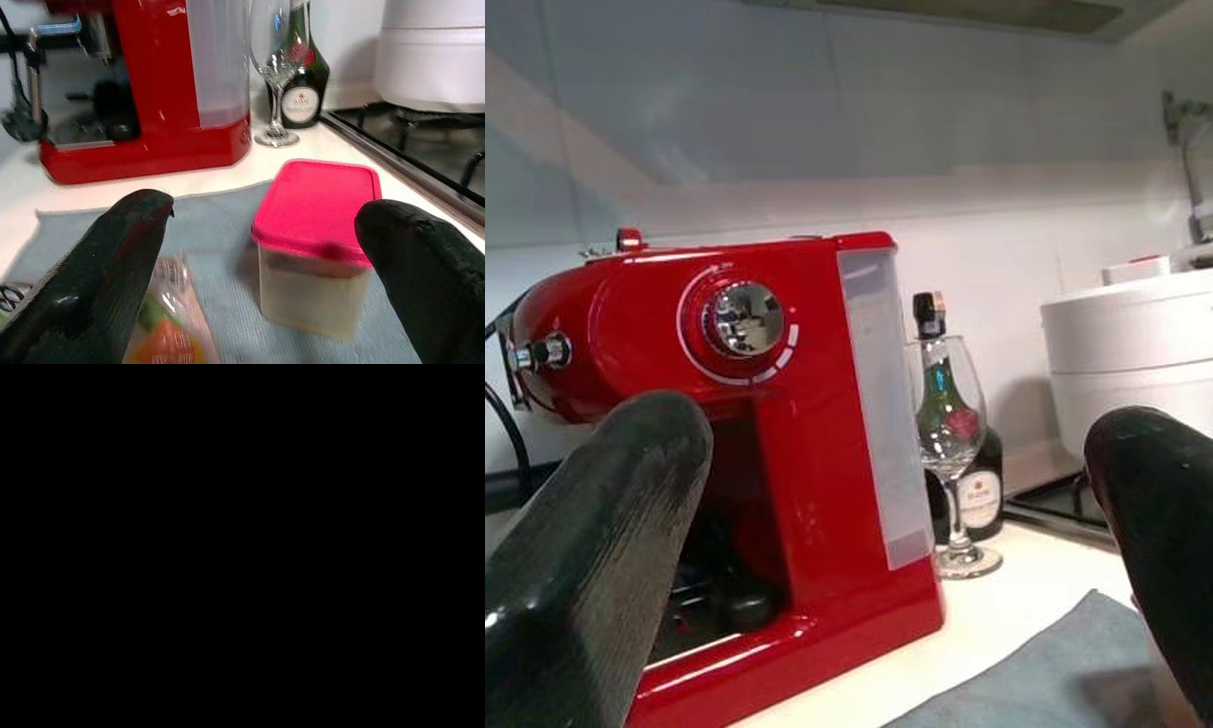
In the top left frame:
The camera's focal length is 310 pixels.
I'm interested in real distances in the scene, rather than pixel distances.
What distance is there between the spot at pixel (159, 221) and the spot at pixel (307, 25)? 0.447 metres
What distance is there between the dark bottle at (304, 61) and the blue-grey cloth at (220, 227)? 0.299 metres
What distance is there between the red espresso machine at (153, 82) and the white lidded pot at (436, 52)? 0.332 metres
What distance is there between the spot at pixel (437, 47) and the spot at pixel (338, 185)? 0.294 metres
